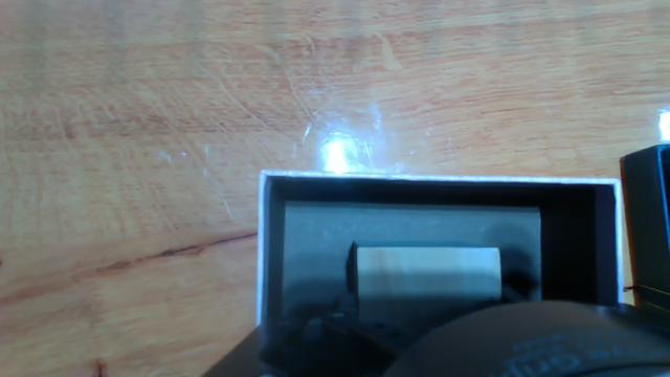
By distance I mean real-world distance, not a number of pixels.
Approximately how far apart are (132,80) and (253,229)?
0.358 ft

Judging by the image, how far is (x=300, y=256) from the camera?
0.256 meters

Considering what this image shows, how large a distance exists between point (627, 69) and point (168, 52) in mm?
266

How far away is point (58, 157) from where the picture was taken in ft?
0.865

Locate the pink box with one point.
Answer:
[262, 261]

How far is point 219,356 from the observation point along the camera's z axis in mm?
257

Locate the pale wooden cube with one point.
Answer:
(424, 274)

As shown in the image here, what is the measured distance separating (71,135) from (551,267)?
0.269 metres

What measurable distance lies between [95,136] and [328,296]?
0.157 meters

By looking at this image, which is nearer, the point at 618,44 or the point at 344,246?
the point at 344,246

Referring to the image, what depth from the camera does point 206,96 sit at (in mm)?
269

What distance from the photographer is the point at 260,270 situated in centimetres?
18.4

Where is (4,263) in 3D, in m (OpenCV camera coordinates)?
(-0.183, 0.040, 0.258)

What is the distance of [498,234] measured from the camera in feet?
0.854

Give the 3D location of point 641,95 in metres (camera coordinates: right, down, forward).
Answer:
(0.174, -0.055, 0.276)

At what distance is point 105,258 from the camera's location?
0.260m

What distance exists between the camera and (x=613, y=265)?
0.193 metres
